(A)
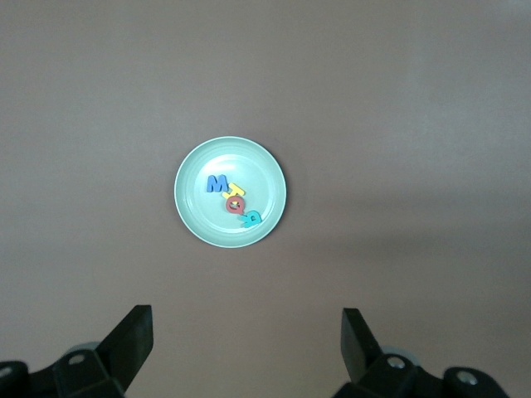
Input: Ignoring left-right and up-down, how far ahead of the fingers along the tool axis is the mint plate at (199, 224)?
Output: 427 millimeters
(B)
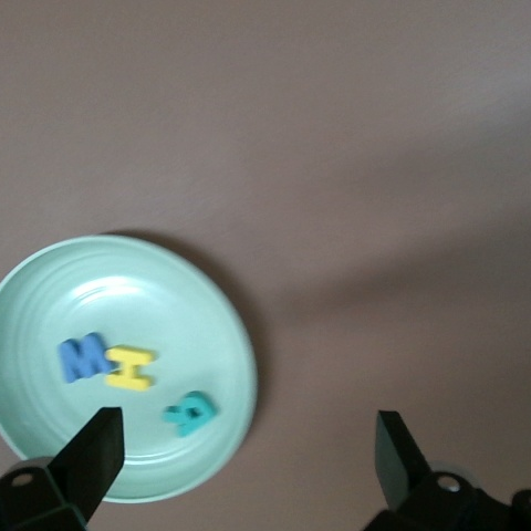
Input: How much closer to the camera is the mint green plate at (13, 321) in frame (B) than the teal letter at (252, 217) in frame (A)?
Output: 281 millimeters
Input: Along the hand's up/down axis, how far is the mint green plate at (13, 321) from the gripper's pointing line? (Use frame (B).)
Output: Up by 12 millimeters
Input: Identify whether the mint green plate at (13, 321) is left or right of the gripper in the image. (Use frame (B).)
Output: Left
